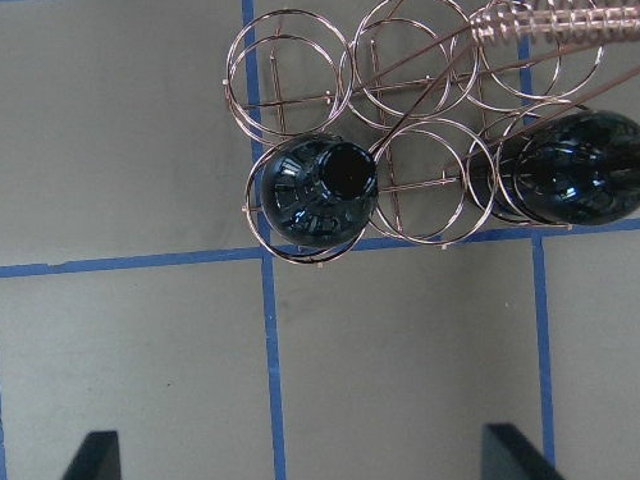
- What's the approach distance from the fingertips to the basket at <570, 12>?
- 4.2 centimetres
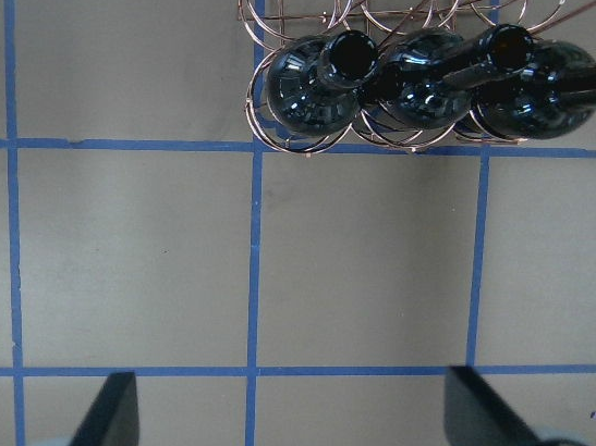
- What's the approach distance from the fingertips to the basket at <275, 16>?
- 35.7 centimetres
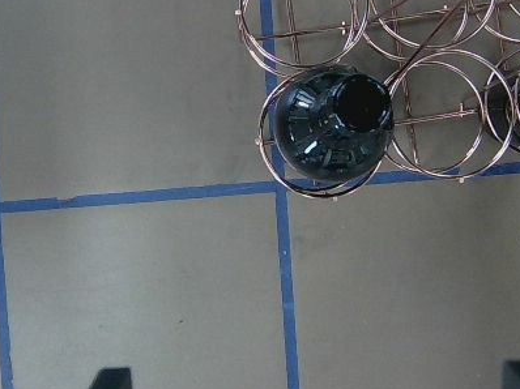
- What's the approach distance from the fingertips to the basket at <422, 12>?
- 37.0 centimetres
